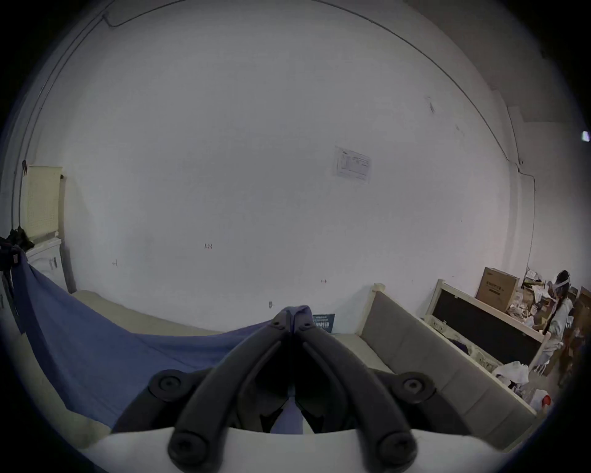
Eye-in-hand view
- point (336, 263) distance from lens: 0.93 m
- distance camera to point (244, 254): 0.82 m
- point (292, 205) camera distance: 0.83 m
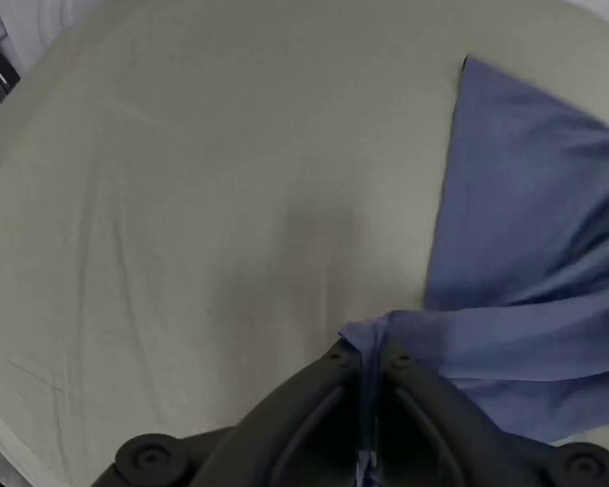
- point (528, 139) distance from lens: 0.19 m
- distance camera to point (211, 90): 0.25 m
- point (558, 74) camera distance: 0.24 m
